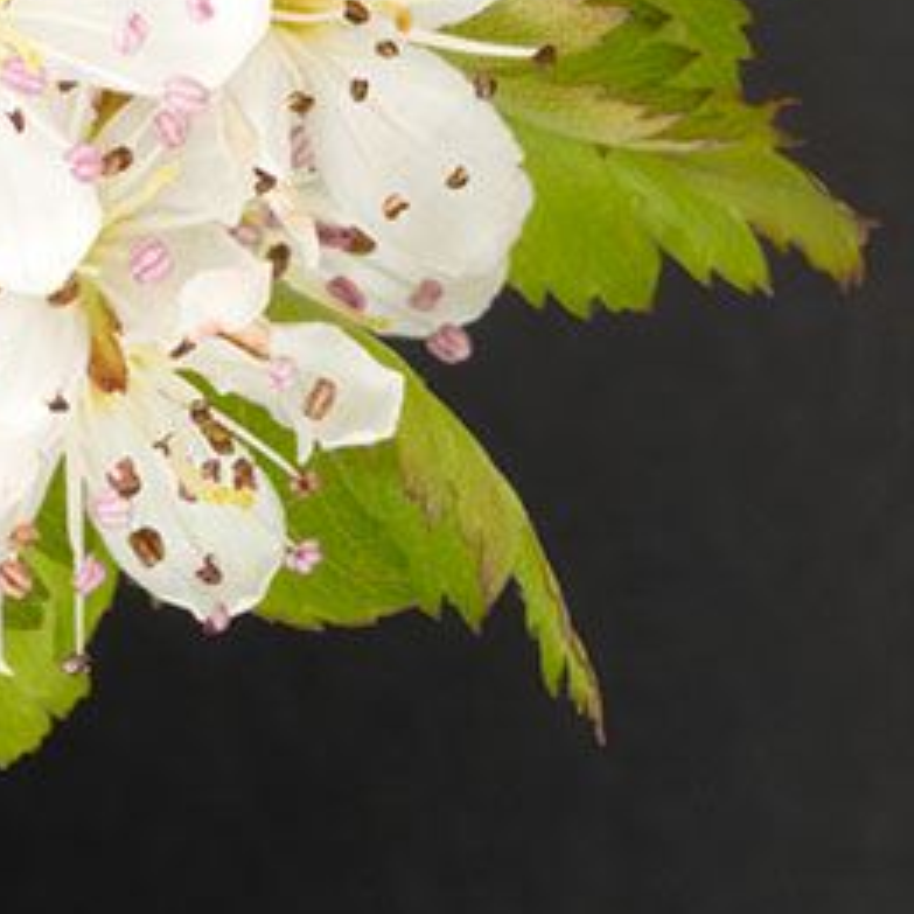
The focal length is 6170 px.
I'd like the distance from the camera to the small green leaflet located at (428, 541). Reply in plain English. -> Close to 19.4 cm.
